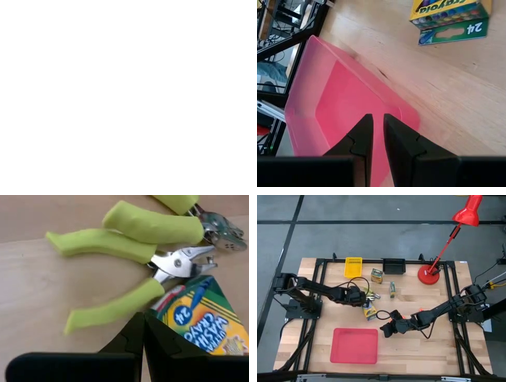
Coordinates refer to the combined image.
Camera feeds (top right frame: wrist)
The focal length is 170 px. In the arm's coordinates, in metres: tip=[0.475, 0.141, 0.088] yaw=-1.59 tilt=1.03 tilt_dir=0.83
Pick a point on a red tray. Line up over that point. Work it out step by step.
Red tray: at (349, 104)
Going straight down, the gripper lands at: (449, 125)
Error right in the image ≈ -0.170 m
Error up in the image ≈ 0.042 m
Image right, in the arm's axes = (cos(yaw), sin(yaw)) = (cos(-1.59), sin(-1.59)) = (-0.019, -1.000)
Image up, in the arm's axes = (-sin(yaw), cos(yaw)) = (1.000, -0.019)
Move = error right × image right + error up × image up = -0.170 × (-0.019, -1.000) + 0.042 × (1.000, -0.019) = (0.045, 0.169) m
Goal = tip + move = (0.475, 0.141) + (0.045, 0.169) = (0.520, 0.310) m
Length of the move = √(0.045² + 0.169²) = 0.175 m
Lined up before the move (within 0.02 m)? 0.175 ≥ 0.02, so no
